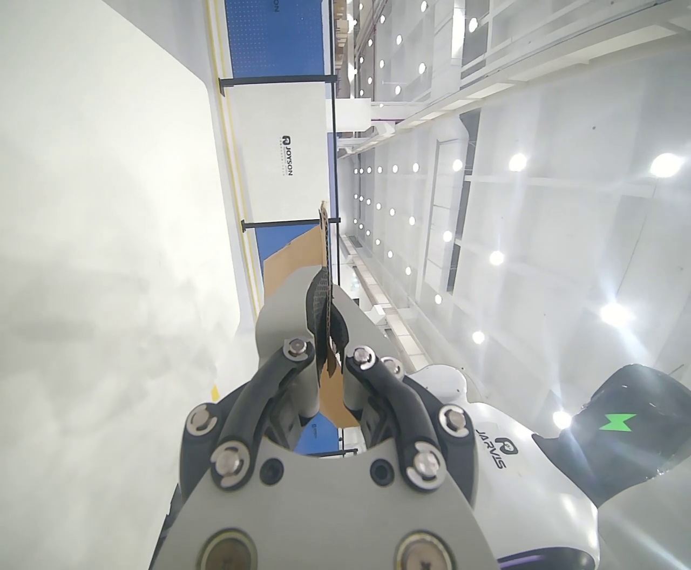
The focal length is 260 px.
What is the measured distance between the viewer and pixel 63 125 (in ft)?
0.66

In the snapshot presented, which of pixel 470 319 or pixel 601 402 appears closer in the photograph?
pixel 601 402

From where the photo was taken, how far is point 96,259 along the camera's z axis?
243 mm

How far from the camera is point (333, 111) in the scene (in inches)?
106.68

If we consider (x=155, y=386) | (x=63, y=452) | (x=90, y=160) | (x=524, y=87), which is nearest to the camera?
(x=63, y=452)

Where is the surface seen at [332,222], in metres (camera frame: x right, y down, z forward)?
(0.030, -0.820, 3.124)

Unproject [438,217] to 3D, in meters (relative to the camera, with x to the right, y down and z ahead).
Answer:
(2.465, -1.655, 5.825)

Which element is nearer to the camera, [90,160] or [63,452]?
[63,452]

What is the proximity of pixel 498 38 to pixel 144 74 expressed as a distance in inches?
212.21

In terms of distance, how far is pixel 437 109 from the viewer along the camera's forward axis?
14.942 ft

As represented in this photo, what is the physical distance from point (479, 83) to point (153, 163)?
512.0cm

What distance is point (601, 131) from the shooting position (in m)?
2.85

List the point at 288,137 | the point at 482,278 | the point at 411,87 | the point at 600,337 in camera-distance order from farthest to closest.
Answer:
the point at 411,87 → the point at 482,278 → the point at 600,337 → the point at 288,137

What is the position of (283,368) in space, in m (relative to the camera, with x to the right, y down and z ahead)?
(-0.015, 0.026, 0.084)

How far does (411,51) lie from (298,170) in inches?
189.68

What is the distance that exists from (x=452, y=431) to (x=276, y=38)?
342.6cm

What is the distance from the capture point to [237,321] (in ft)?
2.50

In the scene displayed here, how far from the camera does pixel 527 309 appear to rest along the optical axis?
4.17 metres

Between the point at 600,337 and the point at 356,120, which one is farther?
the point at 356,120

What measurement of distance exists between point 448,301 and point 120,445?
6.29 m

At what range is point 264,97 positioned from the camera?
2.58 meters

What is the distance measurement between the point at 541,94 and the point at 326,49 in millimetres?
3260

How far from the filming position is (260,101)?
8.514ft
